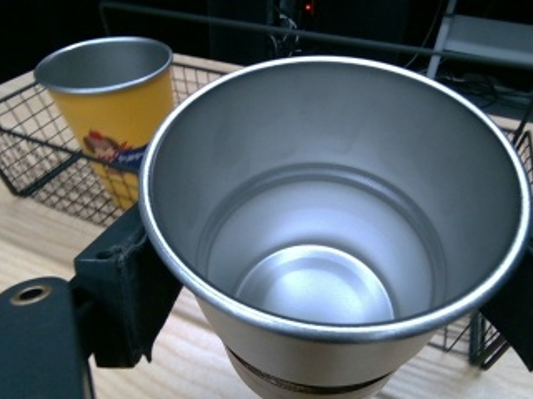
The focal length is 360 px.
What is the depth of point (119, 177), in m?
0.259
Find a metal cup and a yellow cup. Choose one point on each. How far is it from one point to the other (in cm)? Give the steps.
Metal cup: pixel (335, 197), depth ≈ 11.4 cm
Yellow cup: pixel (104, 77), depth ≈ 27.5 cm
Gap in the image plane ≈ 18.1 cm
Depth gap = 27.5 - 11.4 = 16.1 cm
Straight-line distance = √(gap in the image plane² + depth gap²) = √(18.1² + 16.1²) = 24.2 cm
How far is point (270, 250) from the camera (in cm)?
12.1
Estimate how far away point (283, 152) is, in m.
0.103
